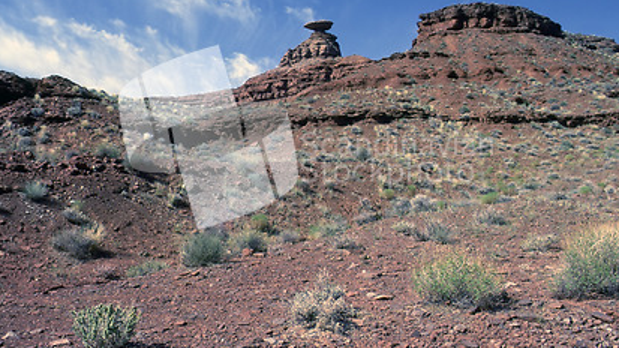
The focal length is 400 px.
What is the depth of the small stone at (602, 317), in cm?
429.7
